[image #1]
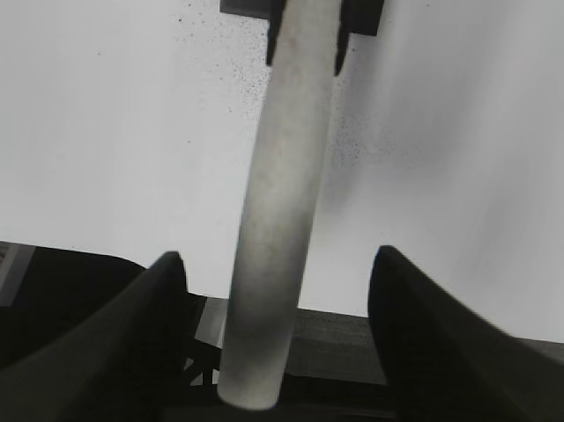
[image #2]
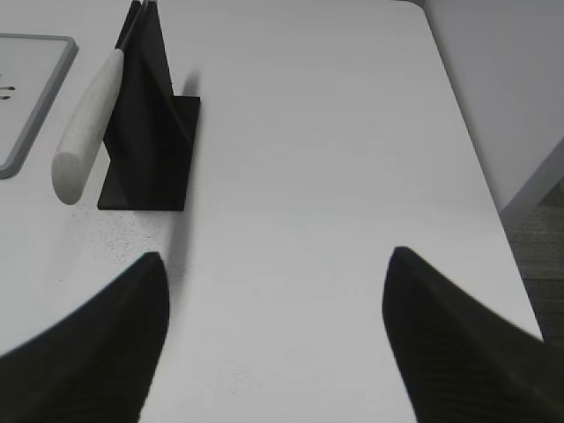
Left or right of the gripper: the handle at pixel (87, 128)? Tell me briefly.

The handle at pixel (87, 128)? left.

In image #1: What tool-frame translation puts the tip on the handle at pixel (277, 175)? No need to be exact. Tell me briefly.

Go 0.00 m left, 0.04 m up and 0.01 m back.

